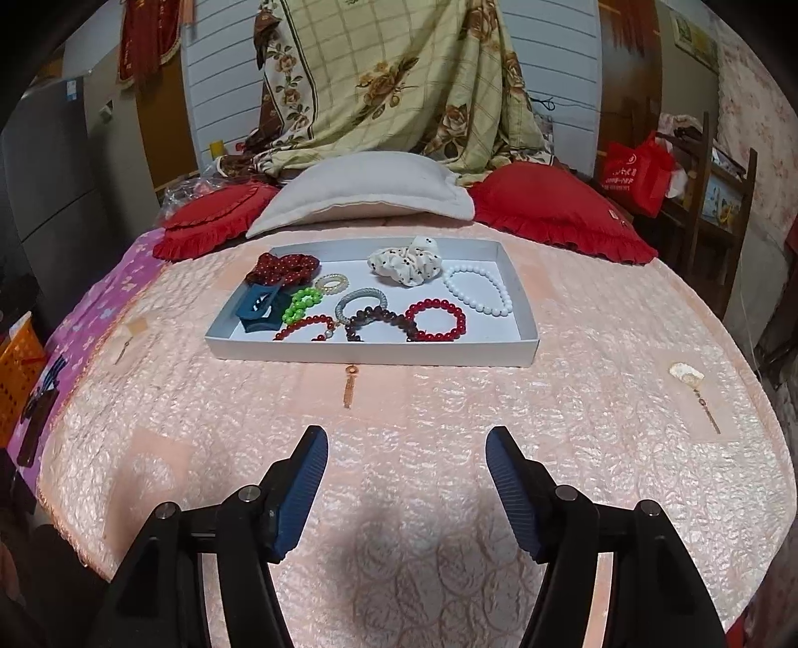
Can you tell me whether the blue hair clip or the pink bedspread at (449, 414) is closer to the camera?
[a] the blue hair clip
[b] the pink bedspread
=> b
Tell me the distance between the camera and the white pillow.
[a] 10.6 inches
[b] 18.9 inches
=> b
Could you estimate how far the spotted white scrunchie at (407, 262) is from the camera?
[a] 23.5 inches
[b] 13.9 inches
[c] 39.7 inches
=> b
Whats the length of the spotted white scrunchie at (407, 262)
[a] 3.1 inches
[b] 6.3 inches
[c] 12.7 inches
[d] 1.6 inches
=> a
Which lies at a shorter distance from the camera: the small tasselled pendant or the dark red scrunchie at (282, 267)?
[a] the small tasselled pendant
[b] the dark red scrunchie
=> a
